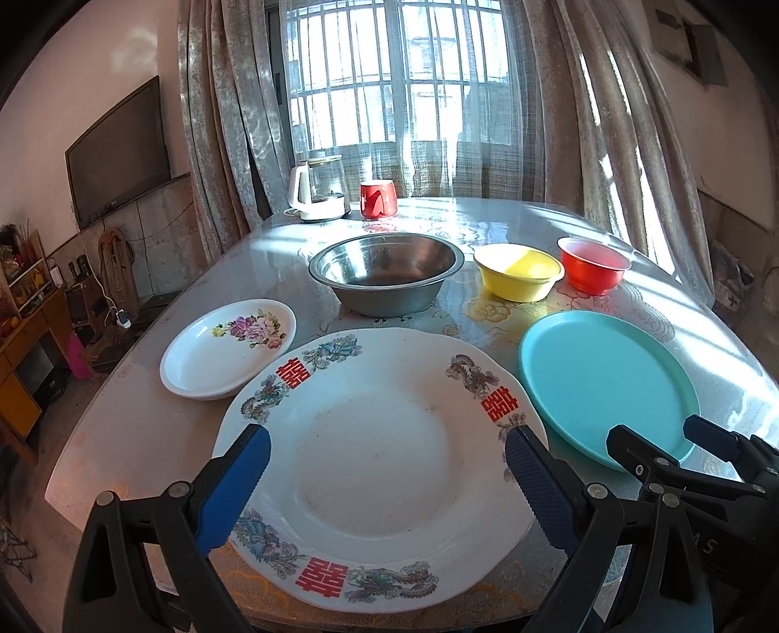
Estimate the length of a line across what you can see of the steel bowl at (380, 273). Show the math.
Actual span ≈ 14.4 cm
Edges: (317, 281), (459, 268)
Span in the image = √((459 − 317)² + (281 − 268)²) = 143 px
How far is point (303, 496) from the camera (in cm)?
15.9
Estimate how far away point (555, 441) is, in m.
0.184
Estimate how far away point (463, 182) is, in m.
1.061
